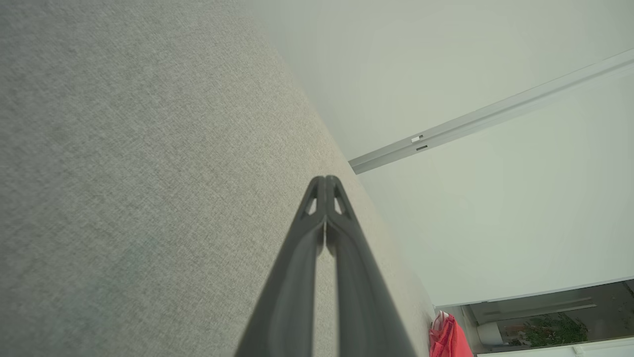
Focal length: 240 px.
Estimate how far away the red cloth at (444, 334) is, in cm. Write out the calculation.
Physical size ≈ 7.1 cm
Edge pixels: (429, 334), (464, 334)
Apparent size = 464 - 429 = 35 px
Distance = focal length * physical size / apparent size = 240 * 7.1 / 35 = 48.7 cm
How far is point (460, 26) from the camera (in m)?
0.56
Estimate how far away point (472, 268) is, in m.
1.05
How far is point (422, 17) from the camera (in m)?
0.57
